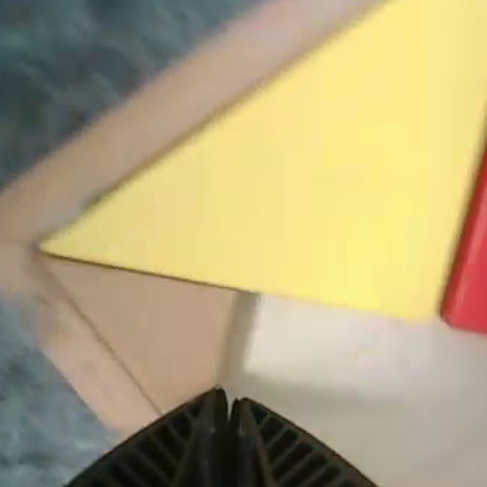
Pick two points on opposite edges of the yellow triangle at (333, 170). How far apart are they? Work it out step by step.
Real span ≈ 5.1 cm
Opposite edges: (272, 81), (434, 314)
Span in the image = sqrt((434 - 272)^2 + (314 - 81)^2) = 284 px
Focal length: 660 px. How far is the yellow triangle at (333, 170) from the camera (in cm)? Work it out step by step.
Depth = focal length * real span / span in the image = 660 * 5.1 / 284 = 11.9 cm
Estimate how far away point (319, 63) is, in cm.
10.9
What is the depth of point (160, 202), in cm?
11.2
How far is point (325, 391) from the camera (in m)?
0.131
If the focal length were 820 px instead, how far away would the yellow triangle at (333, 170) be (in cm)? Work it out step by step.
Depth = focal length * real span / span in the image = 820 * 5.1 / 284 = 14.7 cm
